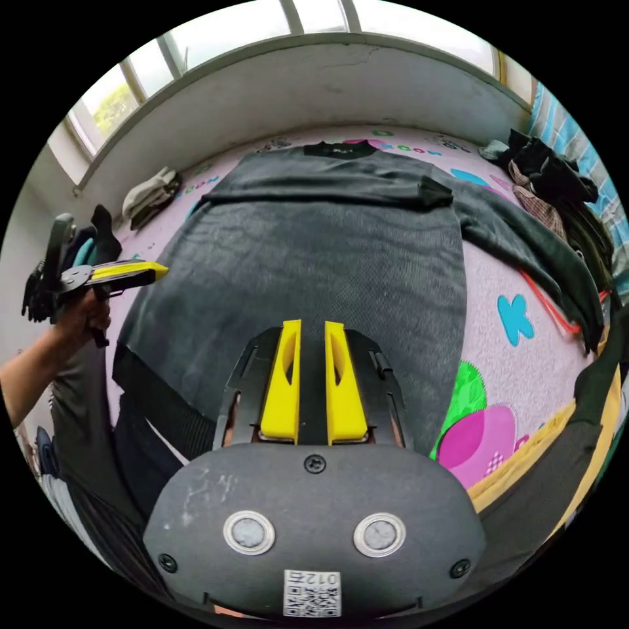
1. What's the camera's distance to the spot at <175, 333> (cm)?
24.2 centimetres
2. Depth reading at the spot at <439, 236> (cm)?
22.6 centimetres
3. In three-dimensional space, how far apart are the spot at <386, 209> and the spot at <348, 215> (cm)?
6.5 centimetres
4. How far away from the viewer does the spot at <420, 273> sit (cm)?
21.9 centimetres
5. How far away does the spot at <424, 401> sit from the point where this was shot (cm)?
16.7 centimetres
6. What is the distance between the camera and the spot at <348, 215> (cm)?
27.1 centimetres
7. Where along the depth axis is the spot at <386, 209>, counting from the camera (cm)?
26.0 centimetres
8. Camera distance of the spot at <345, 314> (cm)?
21.5 centimetres
